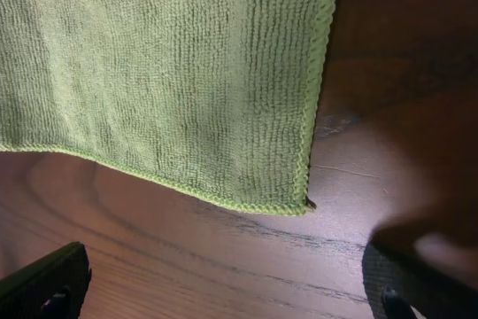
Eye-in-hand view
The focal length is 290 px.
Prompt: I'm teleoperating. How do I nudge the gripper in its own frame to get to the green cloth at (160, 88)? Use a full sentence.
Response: The end effector reaches the green cloth at (160, 88) with its fingertips after moving 2.6 cm left, 4.8 cm up and 4.9 cm forward.

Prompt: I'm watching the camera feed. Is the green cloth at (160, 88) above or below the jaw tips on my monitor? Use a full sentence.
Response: In the image, the green cloth at (160, 88) is above the jaw tips.

